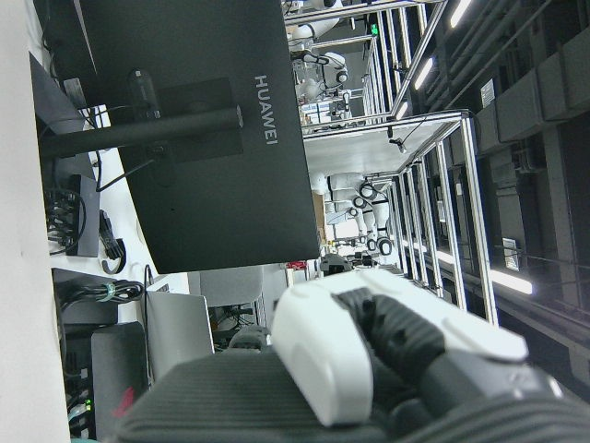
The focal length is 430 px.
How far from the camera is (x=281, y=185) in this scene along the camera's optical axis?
0.706m

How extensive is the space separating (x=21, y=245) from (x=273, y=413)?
1.715ft

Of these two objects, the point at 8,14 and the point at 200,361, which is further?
the point at 8,14

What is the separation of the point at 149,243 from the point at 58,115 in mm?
259

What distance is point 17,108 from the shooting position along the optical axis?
0.528m

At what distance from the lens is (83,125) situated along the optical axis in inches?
30.94

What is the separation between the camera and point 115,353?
71.3 cm

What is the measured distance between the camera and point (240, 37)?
25.27 inches

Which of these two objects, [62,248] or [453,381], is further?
[62,248]

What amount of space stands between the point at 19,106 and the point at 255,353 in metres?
0.571

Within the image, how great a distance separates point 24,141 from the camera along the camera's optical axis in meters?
0.526

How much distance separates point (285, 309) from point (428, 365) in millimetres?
34

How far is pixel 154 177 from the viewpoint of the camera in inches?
29.03

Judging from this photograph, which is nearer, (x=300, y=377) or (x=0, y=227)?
(x=300, y=377)

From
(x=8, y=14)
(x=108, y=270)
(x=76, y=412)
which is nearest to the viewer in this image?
(x=8, y=14)

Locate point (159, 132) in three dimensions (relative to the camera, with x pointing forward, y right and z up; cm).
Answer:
(61.2, -19.5, 13.2)

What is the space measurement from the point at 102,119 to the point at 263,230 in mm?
441

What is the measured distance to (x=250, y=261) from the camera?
0.766m

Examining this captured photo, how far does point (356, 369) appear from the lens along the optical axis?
7.9cm

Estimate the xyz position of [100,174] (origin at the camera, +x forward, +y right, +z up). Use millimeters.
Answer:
(831, -380, 97)

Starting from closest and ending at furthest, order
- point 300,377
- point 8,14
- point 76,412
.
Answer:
1. point 300,377
2. point 8,14
3. point 76,412

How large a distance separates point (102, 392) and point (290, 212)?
0.416m

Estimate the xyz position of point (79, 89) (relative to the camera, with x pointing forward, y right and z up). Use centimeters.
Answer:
(78.9, -40.1, 25.1)
